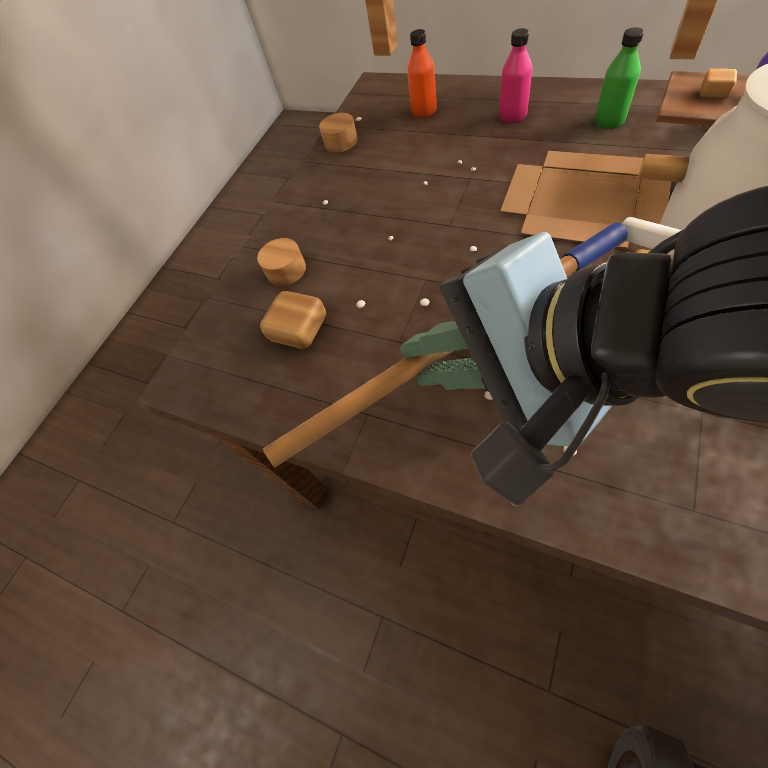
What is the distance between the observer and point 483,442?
200 mm

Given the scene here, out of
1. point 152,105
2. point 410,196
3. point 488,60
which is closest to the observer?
point 410,196

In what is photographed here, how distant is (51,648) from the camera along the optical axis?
1.318m

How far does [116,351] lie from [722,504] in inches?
81.36

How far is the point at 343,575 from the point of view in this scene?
4.204 feet

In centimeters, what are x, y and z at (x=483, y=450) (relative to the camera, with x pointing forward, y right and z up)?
(19.6, 4.5, -3.0)

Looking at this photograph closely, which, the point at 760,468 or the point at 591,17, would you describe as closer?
the point at 760,468

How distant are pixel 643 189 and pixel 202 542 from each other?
1.487m

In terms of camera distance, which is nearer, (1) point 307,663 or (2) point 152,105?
(1) point 307,663

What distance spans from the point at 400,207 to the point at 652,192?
0.464 metres

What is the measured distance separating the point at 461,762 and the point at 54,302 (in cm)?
198.9

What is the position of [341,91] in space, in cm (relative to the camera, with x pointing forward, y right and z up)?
(236.5, -22.9, 157.8)

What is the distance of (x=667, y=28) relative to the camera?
1.664 meters

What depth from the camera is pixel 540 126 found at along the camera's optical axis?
37.31 inches

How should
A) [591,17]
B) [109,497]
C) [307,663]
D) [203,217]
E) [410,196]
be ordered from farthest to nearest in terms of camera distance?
[203,217] > [591,17] > [109,497] > [307,663] > [410,196]

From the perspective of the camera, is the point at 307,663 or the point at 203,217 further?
the point at 203,217

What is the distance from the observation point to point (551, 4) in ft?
5.674

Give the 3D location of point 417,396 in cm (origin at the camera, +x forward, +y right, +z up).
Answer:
(68.0, 5.2, -1.9)

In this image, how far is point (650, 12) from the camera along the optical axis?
5.391ft

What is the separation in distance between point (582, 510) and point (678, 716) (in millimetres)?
867

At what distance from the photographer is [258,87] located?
93.36 inches

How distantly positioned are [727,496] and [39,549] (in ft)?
6.213

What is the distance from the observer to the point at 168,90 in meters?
1.895
